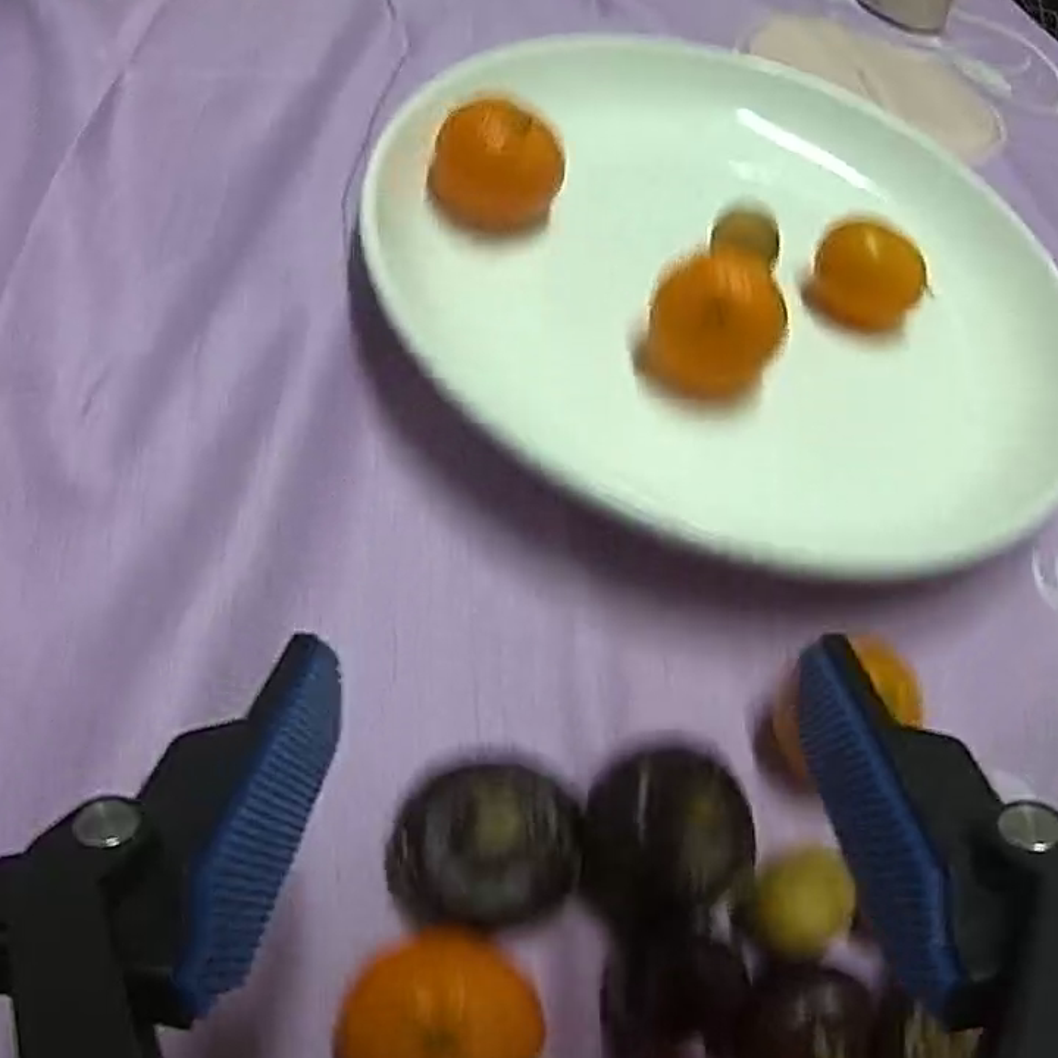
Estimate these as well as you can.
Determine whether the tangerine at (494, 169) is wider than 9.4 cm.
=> no
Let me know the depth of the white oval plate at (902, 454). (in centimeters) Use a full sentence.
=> The white oval plate at (902, 454) sits 26.9 cm from the camera.
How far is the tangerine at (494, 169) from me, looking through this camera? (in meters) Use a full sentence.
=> The tangerine at (494, 169) appears at a camera distance of 0.279 m.
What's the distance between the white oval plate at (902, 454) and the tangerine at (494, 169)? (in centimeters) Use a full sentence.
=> The white oval plate at (902, 454) and the tangerine at (494, 169) sit about 15.7 cm from each other.
